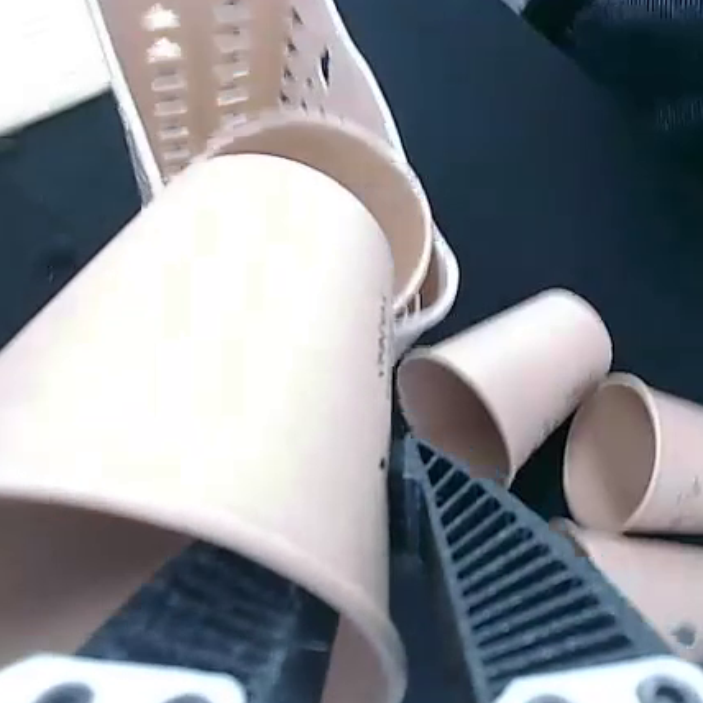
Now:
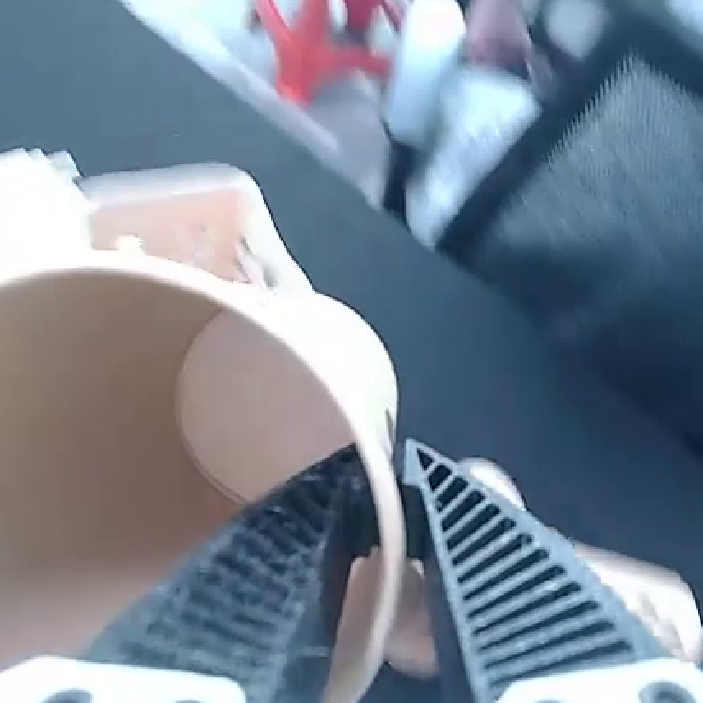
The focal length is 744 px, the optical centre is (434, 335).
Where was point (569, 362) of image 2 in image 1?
[670, 165]
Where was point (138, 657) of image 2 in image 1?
on the gripper
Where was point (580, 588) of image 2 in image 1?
on the gripper
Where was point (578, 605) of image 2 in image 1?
on the gripper
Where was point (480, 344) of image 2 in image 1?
[568, 141]
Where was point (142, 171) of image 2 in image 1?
out of view
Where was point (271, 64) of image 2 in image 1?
out of view
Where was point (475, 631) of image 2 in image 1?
on the gripper
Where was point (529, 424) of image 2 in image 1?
[617, 238]
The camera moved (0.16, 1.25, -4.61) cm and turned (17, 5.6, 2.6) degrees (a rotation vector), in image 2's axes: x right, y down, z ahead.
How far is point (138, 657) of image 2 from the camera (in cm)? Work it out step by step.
In image 1: it moves with the camera, so can't triangulate
Estimated depth ≈ 8.5 cm
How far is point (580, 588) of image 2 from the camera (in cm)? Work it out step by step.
In image 1: it moves with the camera, so can't triangulate
Estimated depth ≈ 9.7 cm
